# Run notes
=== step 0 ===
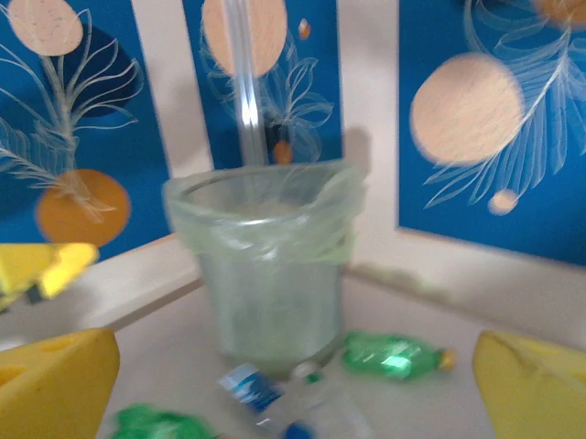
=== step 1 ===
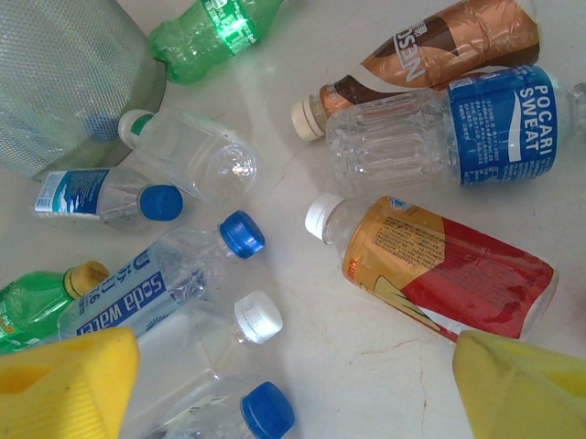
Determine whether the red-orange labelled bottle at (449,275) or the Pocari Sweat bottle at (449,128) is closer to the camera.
The red-orange labelled bottle sits closer.
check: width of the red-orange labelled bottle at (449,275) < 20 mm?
nope
